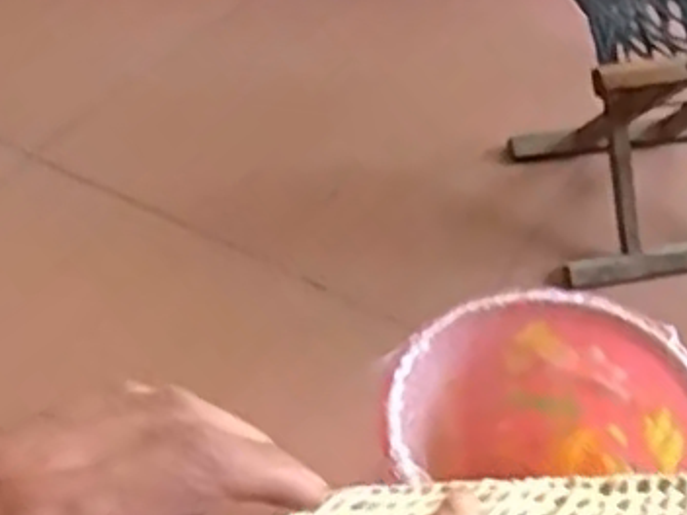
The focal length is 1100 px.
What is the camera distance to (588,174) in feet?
4.466

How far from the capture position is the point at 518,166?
137.7 cm

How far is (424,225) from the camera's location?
1324mm

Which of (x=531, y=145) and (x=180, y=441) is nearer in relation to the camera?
(x=180, y=441)

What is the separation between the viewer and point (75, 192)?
4.442ft

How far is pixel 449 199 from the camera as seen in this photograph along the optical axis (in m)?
1.344

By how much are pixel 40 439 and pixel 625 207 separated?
3.279 feet

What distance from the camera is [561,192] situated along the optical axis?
4.438ft

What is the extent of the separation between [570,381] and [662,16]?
0.440 meters

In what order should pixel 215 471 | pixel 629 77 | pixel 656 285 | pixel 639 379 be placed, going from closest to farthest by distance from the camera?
pixel 215 471 < pixel 639 379 < pixel 629 77 < pixel 656 285

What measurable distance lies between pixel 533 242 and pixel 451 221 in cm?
10.2

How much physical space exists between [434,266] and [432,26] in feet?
1.488

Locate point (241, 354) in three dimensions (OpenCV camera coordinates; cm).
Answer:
(-11.5, 10.9, 127.1)

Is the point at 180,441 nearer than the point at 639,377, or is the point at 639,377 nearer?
the point at 180,441

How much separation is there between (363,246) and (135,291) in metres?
0.268

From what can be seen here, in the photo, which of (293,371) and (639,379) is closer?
(639,379)

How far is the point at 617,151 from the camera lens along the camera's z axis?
1245mm

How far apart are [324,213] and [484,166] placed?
210mm

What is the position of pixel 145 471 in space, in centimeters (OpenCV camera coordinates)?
(-5.7, 6.2, 33.2)

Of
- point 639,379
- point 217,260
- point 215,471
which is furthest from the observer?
point 217,260

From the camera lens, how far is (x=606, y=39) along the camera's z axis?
3.583 ft

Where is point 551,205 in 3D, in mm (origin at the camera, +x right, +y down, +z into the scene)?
(256, -63, 1342)

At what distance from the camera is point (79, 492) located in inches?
12.59
